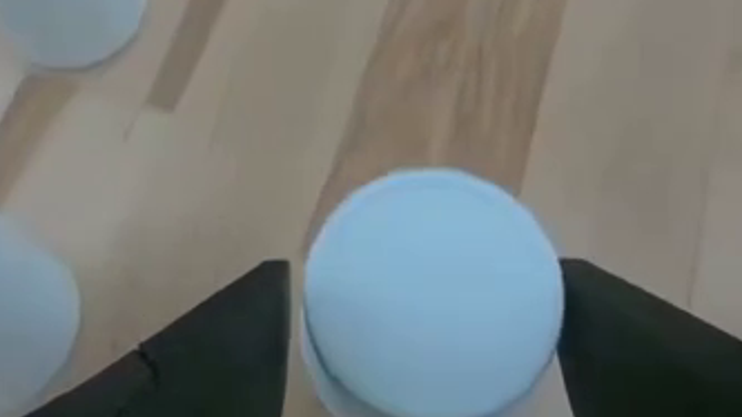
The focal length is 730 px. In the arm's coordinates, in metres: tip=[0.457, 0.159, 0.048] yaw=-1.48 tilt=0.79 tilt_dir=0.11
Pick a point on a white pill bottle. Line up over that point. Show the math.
White pill bottle: pixel (435, 304)
Going straight down, the gripper lands at: (423, 286)
Gap right in the picture ≈ 0.000 m
Gap up in the picture ≈ -0.006 m
Picture right, in the arm's axes = (cos(yaw), sin(yaw)) = (cos(-1.48), sin(-1.48)) = (0.091, -0.996)
Picture up, in the arm's axes = (-sin(yaw), cos(yaw)) = (0.996, 0.091)
Move = gap right × picture right + gap up × picture up = 0.000 × (0.091, -0.996) + (-0.006) × (0.996, 0.091) = (-0.006, -0.001) m
Goal = tip + move = (0.457, 0.159) + (-0.006, -0.001) = (0.451, 0.158) m
Length of the move = √((-0.006)² + (-0.001)²) = 0.006 m
Lined up before the move (within 0.02 m)? 0.006 < 0.02, so yes
